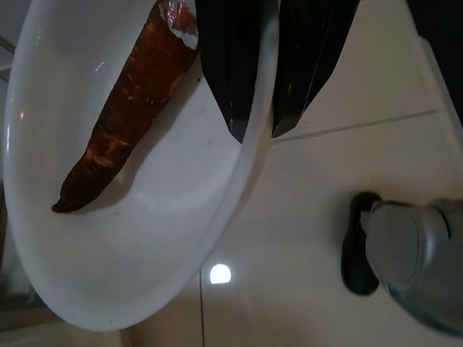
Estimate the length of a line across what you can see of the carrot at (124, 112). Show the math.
Physical size ≈ 2.2 cm
Opposite edges: (105, 103), (150, 126)
Size in pixels = sqrt((150 - 105)^2 + (126 - 103)^2) = 51 px
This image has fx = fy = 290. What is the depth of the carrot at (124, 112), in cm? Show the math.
Distance from the camera = focal length * physical size / size in pixels = 290 * 2.2 / 51 = 12.5 cm
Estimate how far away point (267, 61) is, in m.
0.07
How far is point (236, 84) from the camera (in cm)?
6.9
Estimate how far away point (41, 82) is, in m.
0.17
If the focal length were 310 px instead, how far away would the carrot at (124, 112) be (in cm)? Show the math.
Distance from the camera = focal length * physical size / size in pixels = 310 * 2.2 / 51 = 13.4 cm
